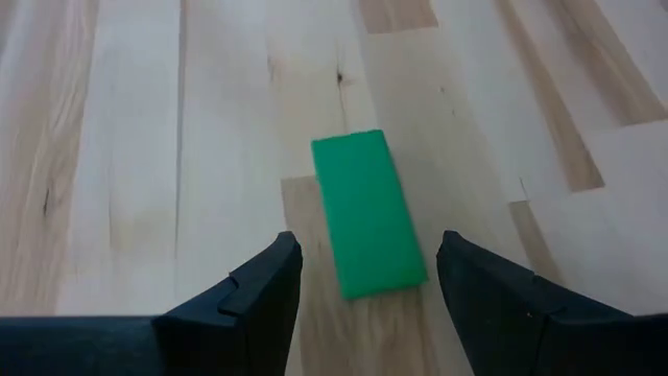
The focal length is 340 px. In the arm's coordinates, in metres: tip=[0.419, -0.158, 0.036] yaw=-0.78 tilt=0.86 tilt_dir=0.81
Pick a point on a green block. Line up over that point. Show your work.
Green block: at (379, 261)
Going straight down, the gripper lands at: (367, 257)
Gap right in the image ≈ 0.004 m
Gap up in the image ≈ -0.001 m
Image right, in the arm's axes = (cos(yaw), sin(yaw)) = (cos(-0.78), sin(-0.78)) = (0.711, -0.703)
Image up, in the arm's axes = (-sin(yaw), cos(yaw)) = (0.703, 0.711)
Move = gap right × image right + gap up × image up = 0.004 × (0.711, -0.703) + (-0.001) × (0.703, 0.711) = (0.002, -0.004) m
Goal = tip + move = (0.419, -0.158) + (0.002, -0.004) = (0.421, -0.162) m
Length of the move = √(0.002² + (-0.004)²) = 0.004 m
Already lined up (within 0.02 m)? 0.004 < 0.02, so yes
